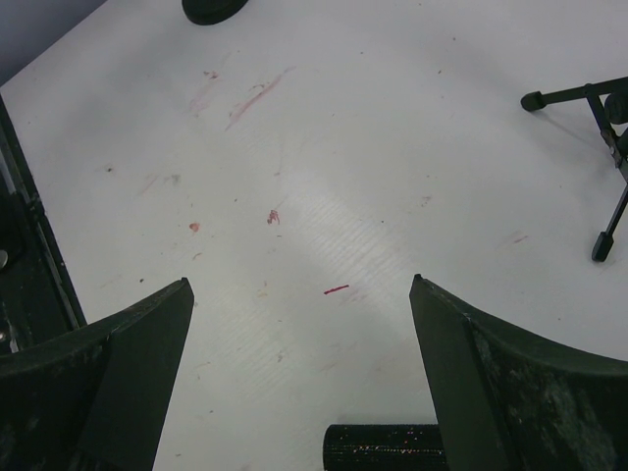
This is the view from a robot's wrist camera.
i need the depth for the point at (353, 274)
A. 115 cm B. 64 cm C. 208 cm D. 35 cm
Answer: D. 35 cm
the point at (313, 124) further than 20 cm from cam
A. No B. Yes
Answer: B. Yes
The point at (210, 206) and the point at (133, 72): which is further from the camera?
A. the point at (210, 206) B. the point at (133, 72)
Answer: B. the point at (133, 72)
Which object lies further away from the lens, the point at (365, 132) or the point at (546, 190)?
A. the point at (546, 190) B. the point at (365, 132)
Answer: B. the point at (365, 132)
